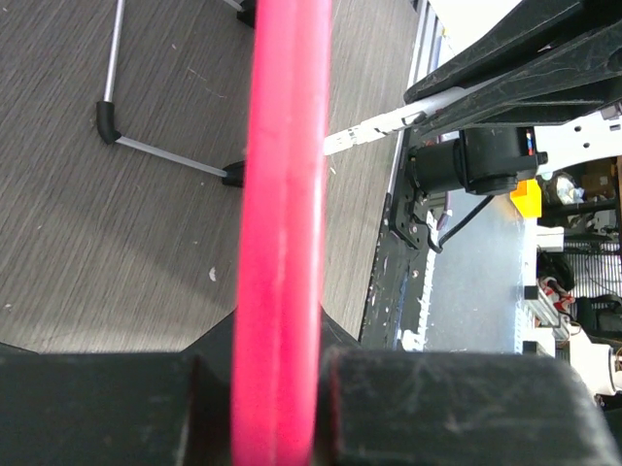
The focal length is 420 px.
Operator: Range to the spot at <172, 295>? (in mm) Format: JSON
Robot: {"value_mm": 280}
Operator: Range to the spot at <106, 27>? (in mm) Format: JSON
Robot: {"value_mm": 265}
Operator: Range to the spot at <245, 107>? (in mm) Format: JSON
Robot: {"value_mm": 352}
